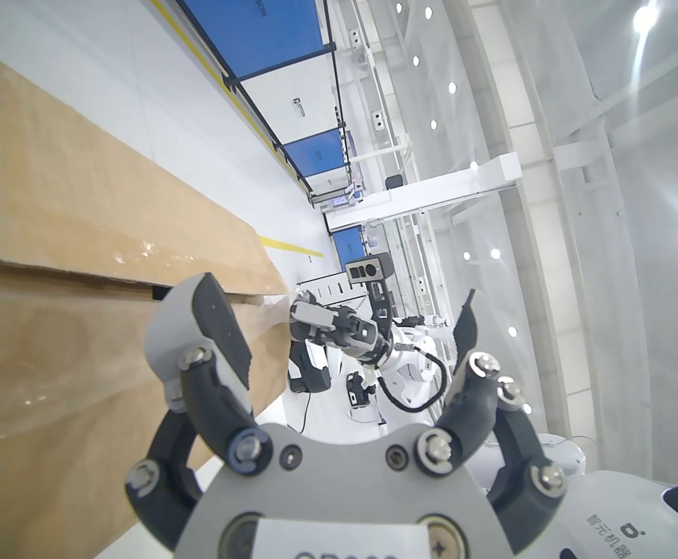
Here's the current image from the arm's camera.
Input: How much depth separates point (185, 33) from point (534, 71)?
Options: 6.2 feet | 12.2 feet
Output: 12.2 feet
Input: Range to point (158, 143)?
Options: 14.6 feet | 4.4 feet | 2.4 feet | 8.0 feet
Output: 4.4 feet
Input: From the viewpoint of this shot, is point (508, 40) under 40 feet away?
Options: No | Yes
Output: Yes
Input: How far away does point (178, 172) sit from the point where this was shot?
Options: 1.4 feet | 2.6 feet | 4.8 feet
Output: 4.8 feet
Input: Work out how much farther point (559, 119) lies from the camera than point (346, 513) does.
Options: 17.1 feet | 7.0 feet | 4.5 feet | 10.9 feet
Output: 17.1 feet
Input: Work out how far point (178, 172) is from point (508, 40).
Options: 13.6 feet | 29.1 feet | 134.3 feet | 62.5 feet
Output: 29.1 feet
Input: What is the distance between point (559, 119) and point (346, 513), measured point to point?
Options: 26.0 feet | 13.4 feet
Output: 26.0 feet
